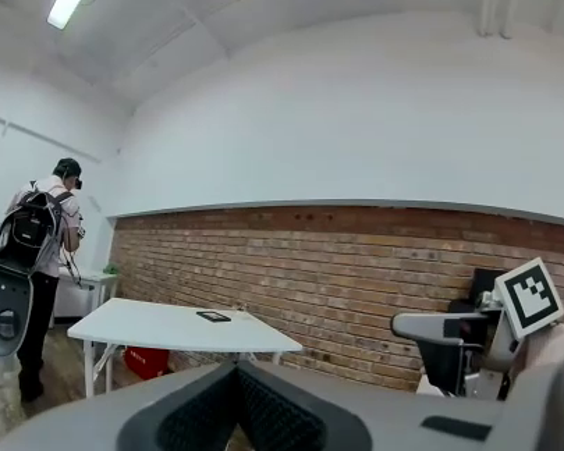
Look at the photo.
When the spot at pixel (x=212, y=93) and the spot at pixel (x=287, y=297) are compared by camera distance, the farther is the spot at pixel (x=212, y=93).
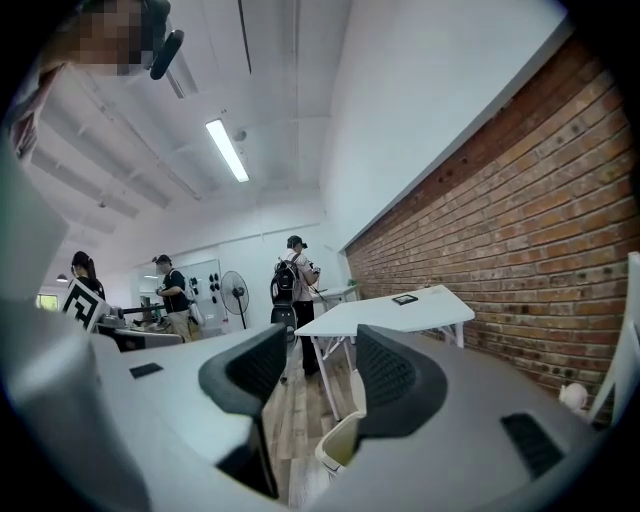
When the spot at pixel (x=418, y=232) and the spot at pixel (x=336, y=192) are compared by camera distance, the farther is the spot at pixel (x=336, y=192).
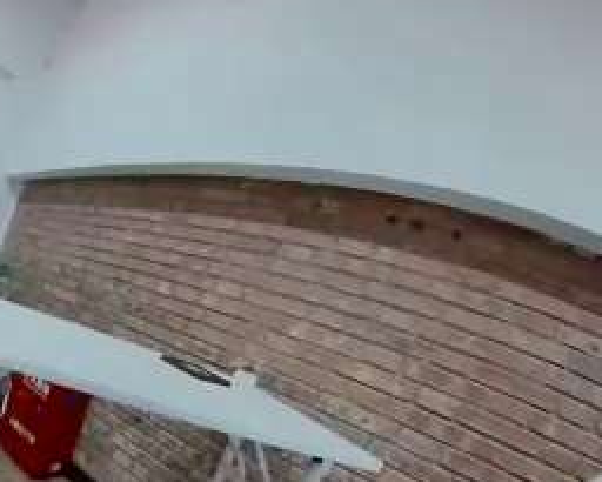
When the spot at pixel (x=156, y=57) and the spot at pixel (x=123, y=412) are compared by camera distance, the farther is the spot at pixel (x=156, y=57).
